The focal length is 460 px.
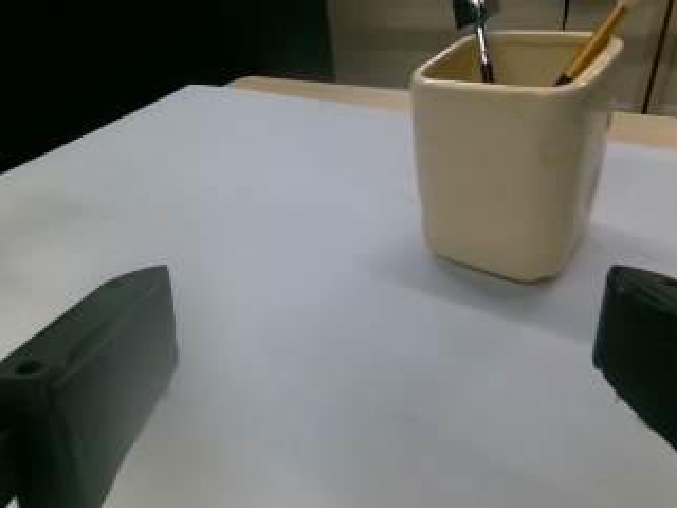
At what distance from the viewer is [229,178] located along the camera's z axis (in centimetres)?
41.4

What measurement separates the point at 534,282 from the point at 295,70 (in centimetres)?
122.2

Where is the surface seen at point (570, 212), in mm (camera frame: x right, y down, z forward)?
(111, -20, 218)

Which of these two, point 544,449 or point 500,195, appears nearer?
point 544,449

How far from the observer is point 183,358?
0.829ft

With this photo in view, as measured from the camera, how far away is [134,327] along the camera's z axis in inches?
2.94

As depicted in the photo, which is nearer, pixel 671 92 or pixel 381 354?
pixel 381 354

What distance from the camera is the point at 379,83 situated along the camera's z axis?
1719 millimetres

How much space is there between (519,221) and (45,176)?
49.3cm

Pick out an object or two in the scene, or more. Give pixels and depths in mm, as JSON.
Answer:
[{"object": "pencil", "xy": [597, 39], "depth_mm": 214}, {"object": "cup", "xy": [513, 149], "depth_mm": 200}]

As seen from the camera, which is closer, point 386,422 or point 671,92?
point 386,422

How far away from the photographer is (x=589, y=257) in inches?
10.15

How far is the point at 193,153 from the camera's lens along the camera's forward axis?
0.473 meters

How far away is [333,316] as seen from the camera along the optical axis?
0.258 meters

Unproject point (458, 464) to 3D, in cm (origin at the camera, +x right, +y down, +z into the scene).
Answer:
(4.8, 8.4, 18.2)

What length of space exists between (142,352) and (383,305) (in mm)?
190

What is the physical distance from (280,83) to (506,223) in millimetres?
540

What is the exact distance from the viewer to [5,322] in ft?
1.002
